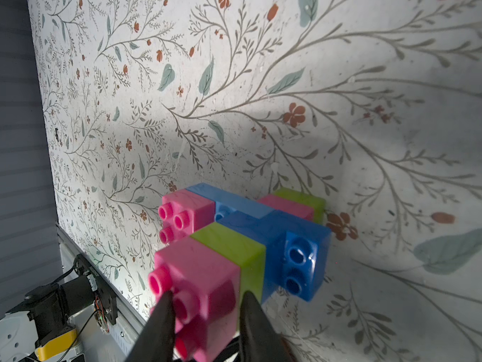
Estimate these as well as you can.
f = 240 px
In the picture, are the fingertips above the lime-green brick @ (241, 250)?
No.
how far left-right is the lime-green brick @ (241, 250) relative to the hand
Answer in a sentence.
Seen from the wrist camera, the lime-green brick @ (241, 250) is offset from the fingertips by 1.2 cm right.
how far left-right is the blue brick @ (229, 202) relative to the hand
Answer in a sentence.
Seen from the wrist camera, the blue brick @ (229, 202) is offset from the fingertips by 1.0 cm right.
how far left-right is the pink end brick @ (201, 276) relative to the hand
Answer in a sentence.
Seen from the wrist camera, the pink end brick @ (201, 276) is offset from the fingertips by 0.4 cm left.
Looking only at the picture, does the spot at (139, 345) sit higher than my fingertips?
No.
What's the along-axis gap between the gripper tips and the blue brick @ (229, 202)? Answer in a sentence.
For the fingertips to be even with the blue brick @ (229, 202), the arm must advance 6.2 cm.
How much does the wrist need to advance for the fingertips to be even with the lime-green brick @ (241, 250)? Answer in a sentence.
The fingertips would draw level with the lime-green brick @ (241, 250) after a forward move of 1.5 cm.
